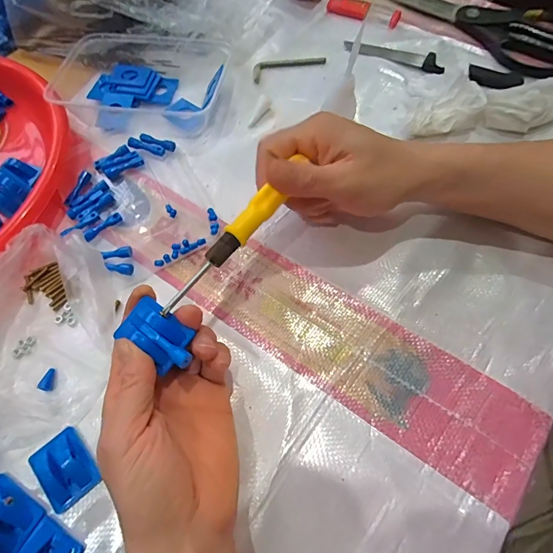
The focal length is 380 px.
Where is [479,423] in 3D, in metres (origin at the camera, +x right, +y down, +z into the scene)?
(0.133, 0.097, 0.266)

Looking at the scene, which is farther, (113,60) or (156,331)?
(113,60)

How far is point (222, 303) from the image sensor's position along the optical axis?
11.93 inches

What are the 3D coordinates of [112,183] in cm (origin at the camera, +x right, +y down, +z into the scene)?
(-15.7, -8.9, 35.4)

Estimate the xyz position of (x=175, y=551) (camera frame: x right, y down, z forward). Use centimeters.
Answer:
(-5.1, 13.8, 18.8)

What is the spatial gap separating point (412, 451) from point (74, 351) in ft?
0.83

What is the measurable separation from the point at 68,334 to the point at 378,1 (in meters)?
0.51

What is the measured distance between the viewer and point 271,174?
0.24m

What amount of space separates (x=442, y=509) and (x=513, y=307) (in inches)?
6.11

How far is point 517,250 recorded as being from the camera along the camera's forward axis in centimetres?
32.9

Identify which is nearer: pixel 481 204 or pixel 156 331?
pixel 156 331

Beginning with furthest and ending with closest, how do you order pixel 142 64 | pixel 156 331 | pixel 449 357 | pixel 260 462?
pixel 142 64 → pixel 449 357 → pixel 260 462 → pixel 156 331

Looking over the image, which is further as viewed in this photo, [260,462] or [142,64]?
[142,64]

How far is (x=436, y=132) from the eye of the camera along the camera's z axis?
14.52 inches

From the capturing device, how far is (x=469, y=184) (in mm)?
286

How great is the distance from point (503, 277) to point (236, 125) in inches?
10.84

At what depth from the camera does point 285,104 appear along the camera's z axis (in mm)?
398

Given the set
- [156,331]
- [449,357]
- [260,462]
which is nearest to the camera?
[156,331]

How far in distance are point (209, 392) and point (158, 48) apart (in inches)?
14.48

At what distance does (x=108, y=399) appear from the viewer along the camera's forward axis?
225mm

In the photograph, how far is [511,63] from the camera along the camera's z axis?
0.41 m

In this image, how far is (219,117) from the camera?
1.298 feet

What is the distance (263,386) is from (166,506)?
0.11 m
